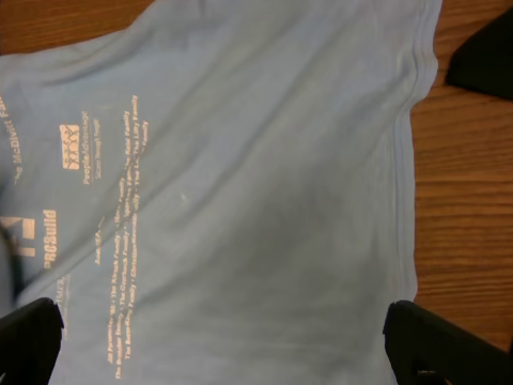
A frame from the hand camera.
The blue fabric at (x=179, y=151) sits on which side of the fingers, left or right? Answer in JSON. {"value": "left"}
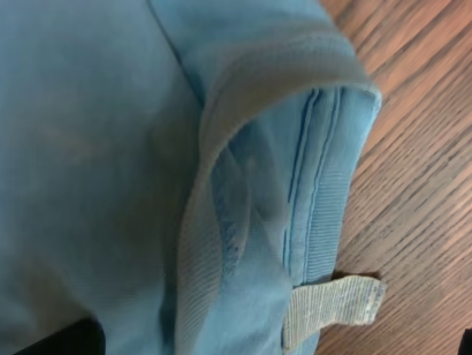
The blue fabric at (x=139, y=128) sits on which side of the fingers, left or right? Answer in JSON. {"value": "left"}
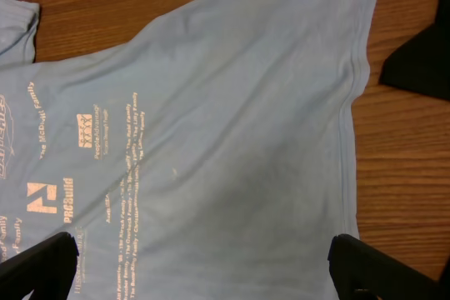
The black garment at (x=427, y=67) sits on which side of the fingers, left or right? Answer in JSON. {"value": "right"}
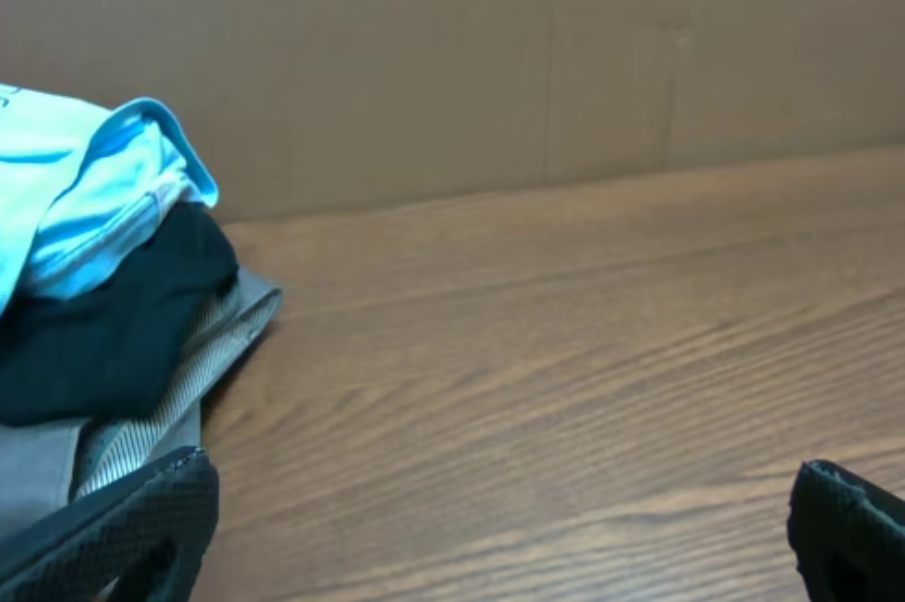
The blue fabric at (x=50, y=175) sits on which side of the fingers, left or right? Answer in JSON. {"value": "left"}
